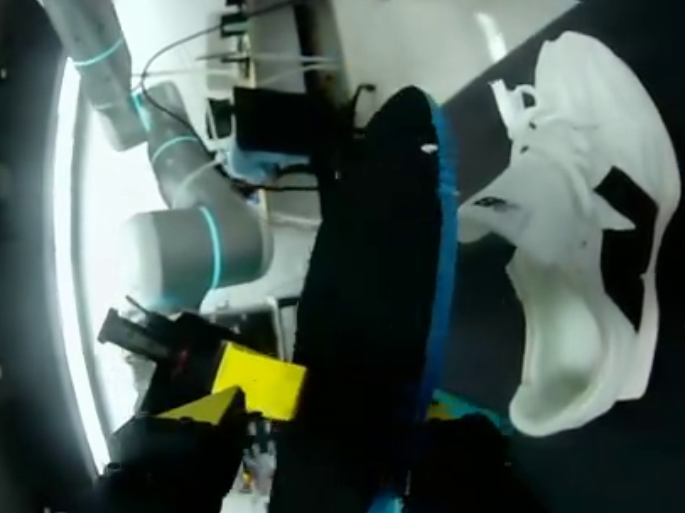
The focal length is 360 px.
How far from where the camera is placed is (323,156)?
87.79 inches

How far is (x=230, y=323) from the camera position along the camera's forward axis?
2.63 metres

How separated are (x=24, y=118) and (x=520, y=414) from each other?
387.9 cm

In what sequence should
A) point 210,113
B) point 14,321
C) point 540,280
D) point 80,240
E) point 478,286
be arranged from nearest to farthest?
point 540,280 → point 478,286 → point 210,113 → point 14,321 → point 80,240

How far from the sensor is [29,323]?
7.026 ft

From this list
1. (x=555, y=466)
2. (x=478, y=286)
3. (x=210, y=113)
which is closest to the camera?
(x=555, y=466)

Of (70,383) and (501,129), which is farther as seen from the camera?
(70,383)

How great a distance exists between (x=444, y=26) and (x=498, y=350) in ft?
5.33

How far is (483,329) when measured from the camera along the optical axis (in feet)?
1.36

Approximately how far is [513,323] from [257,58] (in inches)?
117.39

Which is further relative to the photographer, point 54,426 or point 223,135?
point 54,426

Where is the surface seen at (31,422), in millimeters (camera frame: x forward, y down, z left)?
(1977, 1502, 2705)

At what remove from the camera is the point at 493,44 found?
1.17 m

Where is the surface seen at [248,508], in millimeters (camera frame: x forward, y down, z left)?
(2941, 2637, 910)

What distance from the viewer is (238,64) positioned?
2917 millimetres

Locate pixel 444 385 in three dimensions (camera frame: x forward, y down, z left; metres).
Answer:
(0.502, 0.194, -0.157)

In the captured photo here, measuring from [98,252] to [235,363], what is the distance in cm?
334.7

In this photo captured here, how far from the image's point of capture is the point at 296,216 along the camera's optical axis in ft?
9.50

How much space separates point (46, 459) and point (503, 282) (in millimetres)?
3717

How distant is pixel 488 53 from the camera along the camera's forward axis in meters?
1.21

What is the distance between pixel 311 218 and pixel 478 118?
2.85 metres

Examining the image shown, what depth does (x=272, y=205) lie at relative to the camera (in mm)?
3086

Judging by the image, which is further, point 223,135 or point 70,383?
point 70,383
